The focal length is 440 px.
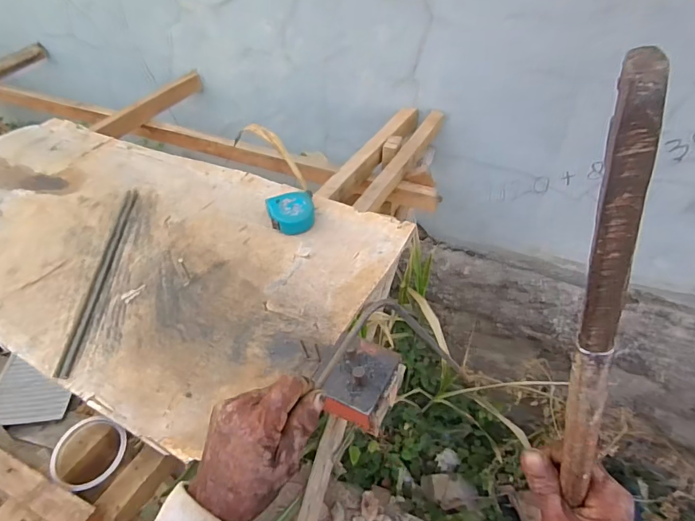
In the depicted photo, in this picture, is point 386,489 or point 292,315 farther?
point 386,489

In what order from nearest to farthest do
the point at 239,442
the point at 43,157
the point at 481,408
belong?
1. the point at 239,442
2. the point at 43,157
3. the point at 481,408

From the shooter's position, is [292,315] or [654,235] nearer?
[292,315]

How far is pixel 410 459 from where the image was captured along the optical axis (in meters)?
1.86

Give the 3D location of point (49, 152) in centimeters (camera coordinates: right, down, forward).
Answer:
(-70.4, -25.5, 103.0)

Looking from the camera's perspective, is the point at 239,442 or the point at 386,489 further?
the point at 386,489

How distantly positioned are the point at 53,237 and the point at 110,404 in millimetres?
398

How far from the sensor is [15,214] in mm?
867

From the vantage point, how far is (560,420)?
140.4 centimetres

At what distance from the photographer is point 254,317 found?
656 mm

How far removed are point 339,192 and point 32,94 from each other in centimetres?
137.9

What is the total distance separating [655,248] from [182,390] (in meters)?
1.25

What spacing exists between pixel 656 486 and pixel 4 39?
3.26m

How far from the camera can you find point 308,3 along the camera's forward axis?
1212 millimetres

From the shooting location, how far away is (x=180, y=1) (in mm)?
1389

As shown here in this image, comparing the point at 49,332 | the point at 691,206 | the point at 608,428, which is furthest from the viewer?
the point at 608,428

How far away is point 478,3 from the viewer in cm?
102.7

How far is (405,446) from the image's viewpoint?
5.836 ft

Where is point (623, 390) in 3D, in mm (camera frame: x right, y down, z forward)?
(930, 438, 1483)

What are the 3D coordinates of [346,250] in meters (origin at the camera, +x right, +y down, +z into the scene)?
(-0.003, -0.017, 0.749)

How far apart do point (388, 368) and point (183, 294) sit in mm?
347

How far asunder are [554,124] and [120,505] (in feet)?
3.92

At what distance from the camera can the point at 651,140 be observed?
165 millimetres
